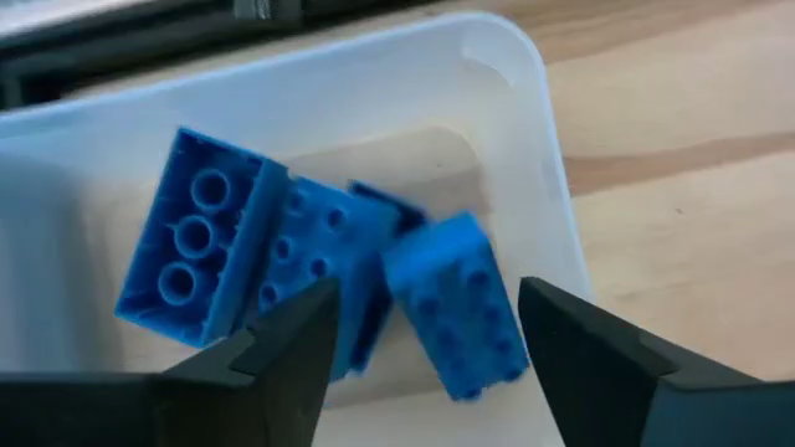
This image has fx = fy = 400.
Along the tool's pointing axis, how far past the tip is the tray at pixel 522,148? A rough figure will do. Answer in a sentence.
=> The forward distance from the fingertips along the approach axis to the tray at pixel 522,148 is 7 cm.
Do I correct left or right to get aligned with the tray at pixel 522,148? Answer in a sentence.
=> Aligning the TCP with the tray at pixel 522,148 requires a shift to the right.
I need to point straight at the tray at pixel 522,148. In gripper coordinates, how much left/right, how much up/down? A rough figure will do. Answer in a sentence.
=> The alignment correction needed for the tray at pixel 522,148 in the end effector's frame is 4 cm right and 3 cm up.
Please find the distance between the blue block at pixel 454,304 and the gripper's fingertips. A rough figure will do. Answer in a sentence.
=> Distance from the claw tips to the blue block at pixel 454,304 is estimated at 1 cm.
